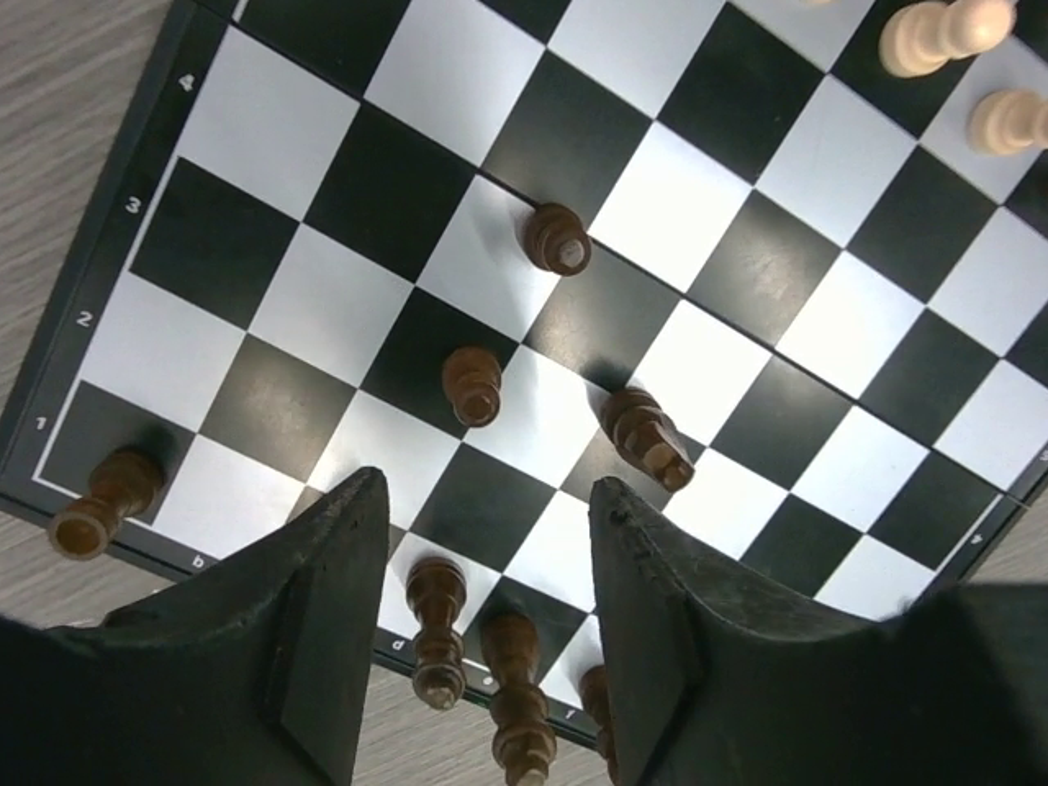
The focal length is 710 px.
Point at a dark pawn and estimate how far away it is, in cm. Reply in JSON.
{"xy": [128, 475], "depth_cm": 17.9}
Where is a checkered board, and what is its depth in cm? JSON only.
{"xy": [881, 328], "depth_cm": 19.6}
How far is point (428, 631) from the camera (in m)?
0.178
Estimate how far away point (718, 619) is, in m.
0.069
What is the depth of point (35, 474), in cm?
18.7
